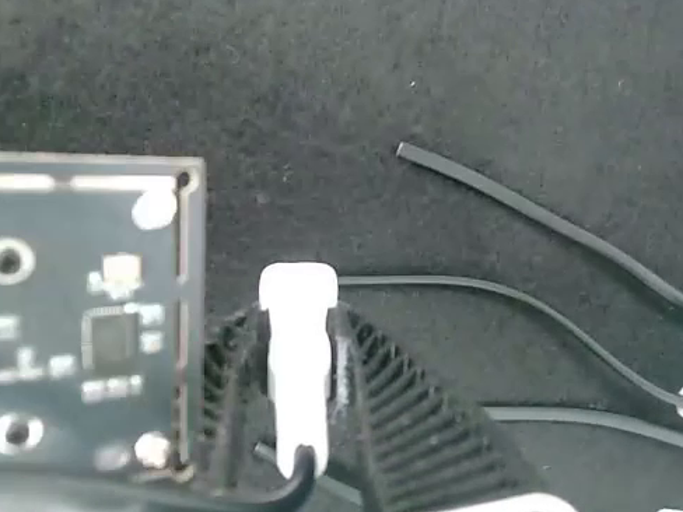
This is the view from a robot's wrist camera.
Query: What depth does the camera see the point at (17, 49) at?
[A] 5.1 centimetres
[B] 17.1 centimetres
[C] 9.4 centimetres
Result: [B] 17.1 centimetres
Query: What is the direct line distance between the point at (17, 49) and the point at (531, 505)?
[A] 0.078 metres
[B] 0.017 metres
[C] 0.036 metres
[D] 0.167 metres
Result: [D] 0.167 metres
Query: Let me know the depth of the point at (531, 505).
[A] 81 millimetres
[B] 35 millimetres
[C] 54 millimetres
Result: [A] 81 millimetres
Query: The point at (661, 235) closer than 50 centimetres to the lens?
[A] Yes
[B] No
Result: [A] Yes
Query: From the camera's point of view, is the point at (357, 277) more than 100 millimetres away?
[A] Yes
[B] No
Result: [A] Yes
